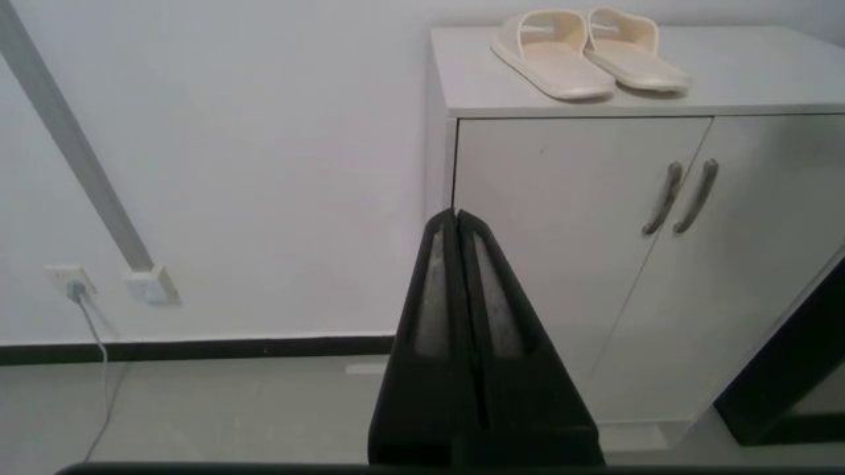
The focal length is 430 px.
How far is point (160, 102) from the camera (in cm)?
71.4
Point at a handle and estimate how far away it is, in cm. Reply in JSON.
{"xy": [676, 169], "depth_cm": 48.4}
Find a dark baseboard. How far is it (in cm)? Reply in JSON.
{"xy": [333, 345], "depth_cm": 112.0}
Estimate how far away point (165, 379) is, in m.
1.088
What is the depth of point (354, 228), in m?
0.894
